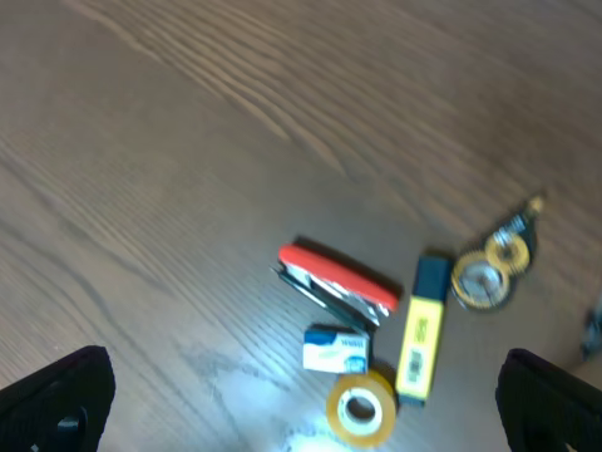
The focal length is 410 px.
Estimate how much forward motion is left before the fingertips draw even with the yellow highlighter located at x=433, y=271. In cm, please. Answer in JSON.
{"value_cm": 19.4}
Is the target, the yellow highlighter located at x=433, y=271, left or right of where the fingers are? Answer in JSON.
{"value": "right"}
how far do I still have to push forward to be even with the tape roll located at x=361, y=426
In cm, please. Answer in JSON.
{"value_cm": 14.7}
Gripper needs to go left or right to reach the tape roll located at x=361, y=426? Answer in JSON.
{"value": "right"}
